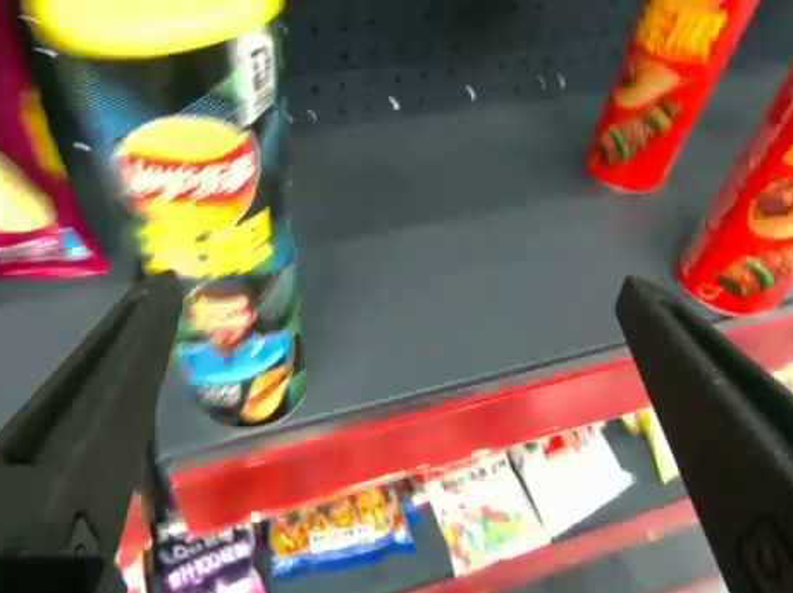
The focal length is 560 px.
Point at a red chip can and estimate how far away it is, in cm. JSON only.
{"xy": [688, 33], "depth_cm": 35.3}
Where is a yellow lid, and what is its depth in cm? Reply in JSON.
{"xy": [95, 28], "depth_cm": 14.5}
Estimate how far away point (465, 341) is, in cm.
33.5
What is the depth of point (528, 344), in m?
0.335
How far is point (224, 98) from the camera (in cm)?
16.2
